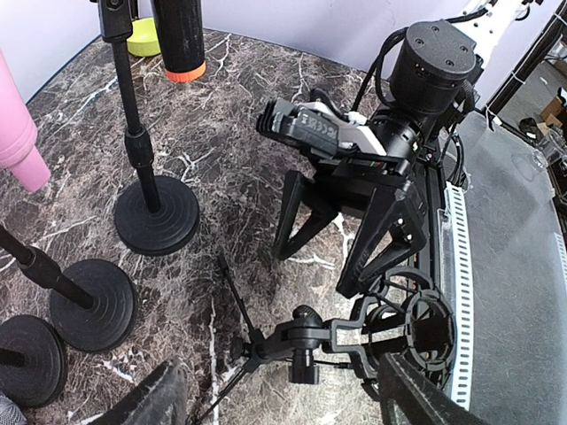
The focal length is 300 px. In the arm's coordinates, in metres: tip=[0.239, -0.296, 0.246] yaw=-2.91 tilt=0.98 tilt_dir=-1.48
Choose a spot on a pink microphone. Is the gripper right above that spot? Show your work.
Pink microphone: pixel (20, 157)
Spot straight below the gripper: (238, 377)
Error right in the image: about -0.132 m
Error up in the image: about 0.081 m
Image right, in the arm's axes = (cos(yaw), sin(yaw)) = (cos(-2.91), sin(-2.91)) = (-0.973, -0.230)
Image up, in the arm's axes = (-sin(yaw), cos(yaw)) = (0.230, -0.973)
Move = error right * image right + error up * image up = -0.132 * (-0.973, -0.230) + 0.081 * (0.230, -0.973) = (0.147, -0.048) m
New position = tip + move = (0.239, -0.296) + (0.147, -0.048) = (0.386, -0.344) m
Distance to move = sqrt(0.147^2 + (-0.048)^2) = 0.155 m
Lined up (within 0.02 m)? 0.155 >= 0.02, so no
